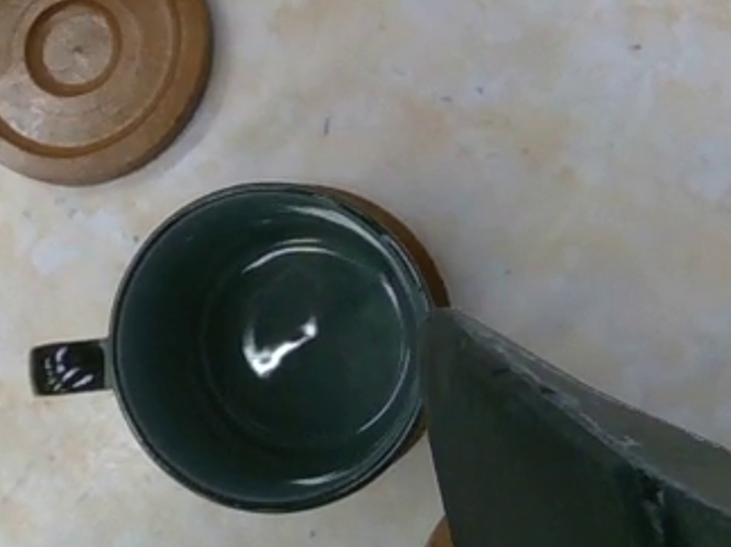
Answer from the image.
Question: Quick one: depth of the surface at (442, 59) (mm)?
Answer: approx. 368 mm

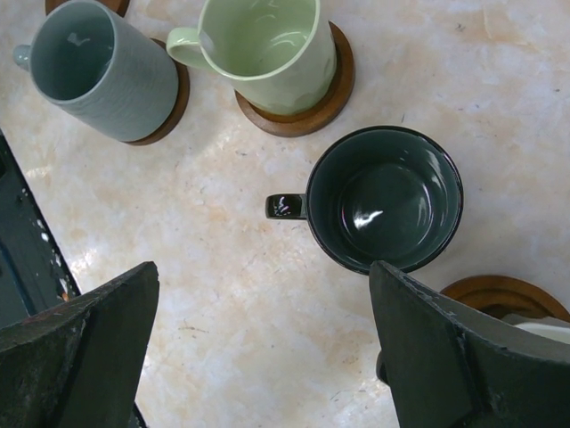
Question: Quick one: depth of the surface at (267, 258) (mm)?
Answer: approx. 346 mm

